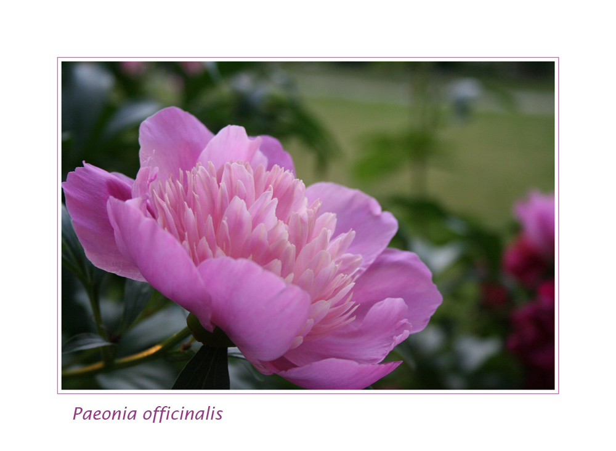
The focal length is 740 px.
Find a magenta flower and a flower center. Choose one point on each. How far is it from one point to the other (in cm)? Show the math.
Magenta flower: pixel (257, 251), depth: about 23.6 cm
Flower center: pixel (261, 231), depth: about 23.3 cm
Offset in the image plane: about 0.7 cm
Depth offset = 23.6 - 23.3 = 0.3 cm
Distance = sqrt(offset in the image plane^2 + depth offset^2) = sqrt(0.7^2 + 0.3^2) = 0.8 cm
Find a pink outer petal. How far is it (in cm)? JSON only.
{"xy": [160, 259], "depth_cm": 22.1}
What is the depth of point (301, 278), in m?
0.233
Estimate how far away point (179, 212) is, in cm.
24.0
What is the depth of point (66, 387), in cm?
30.3
